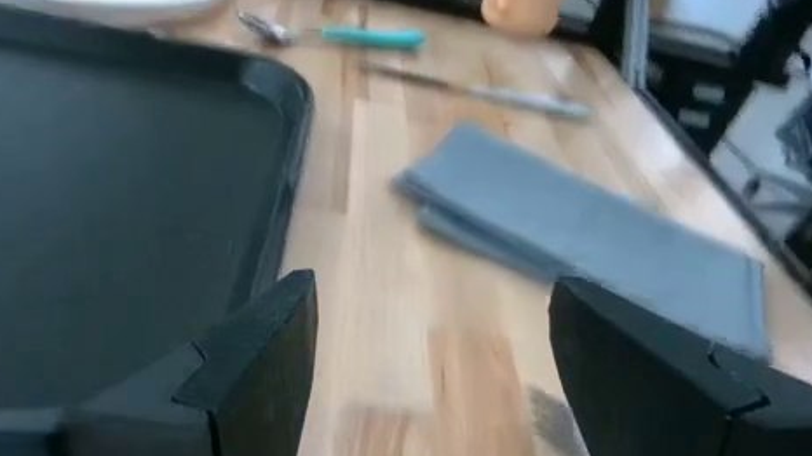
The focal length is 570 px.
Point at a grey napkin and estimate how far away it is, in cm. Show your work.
Pixel: (507, 206)
Edges: (418, 162), (765, 328)
Size in pixels = √((765 − 418)² + (328 − 162)²) = 385 px
Actual size ≈ 19.6 cm
Depth = focal length × actual size ÷ size in pixels = 570 × 19.6 ÷ 385 = 29.0 cm
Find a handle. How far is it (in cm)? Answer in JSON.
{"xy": [399, 40], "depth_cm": 42.5}
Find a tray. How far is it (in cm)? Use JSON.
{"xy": [61, 155], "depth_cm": 27.4}
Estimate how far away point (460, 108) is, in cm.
38.1
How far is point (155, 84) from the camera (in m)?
0.333
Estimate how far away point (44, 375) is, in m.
0.193
